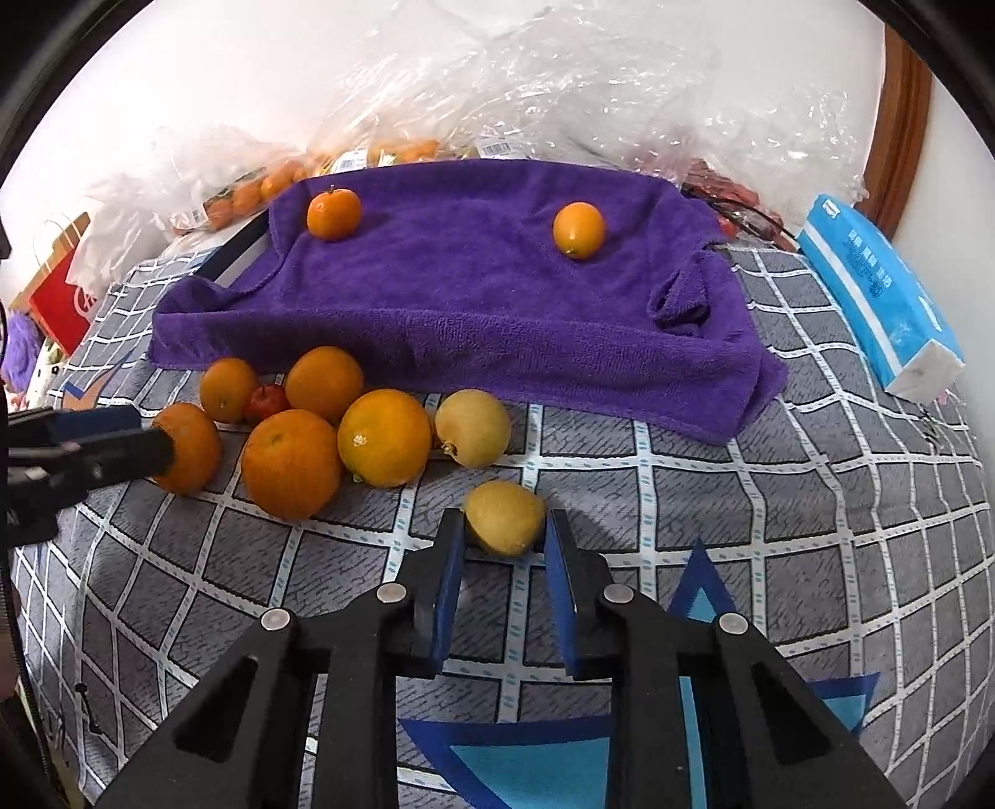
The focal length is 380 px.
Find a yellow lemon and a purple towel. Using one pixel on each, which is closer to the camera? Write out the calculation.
Yellow lemon: pixel (505, 517), depth: about 11.1 cm
Purple towel: pixel (467, 299), depth: about 18.9 cm
Depths: 11.1 < 18.9
Closer: yellow lemon
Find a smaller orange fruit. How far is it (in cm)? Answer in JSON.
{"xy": [579, 229], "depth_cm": 19.4}
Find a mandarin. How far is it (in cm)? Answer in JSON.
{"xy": [334, 213], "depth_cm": 22.2}
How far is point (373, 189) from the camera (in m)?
0.265
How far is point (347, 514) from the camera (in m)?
0.129
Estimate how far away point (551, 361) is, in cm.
13.4
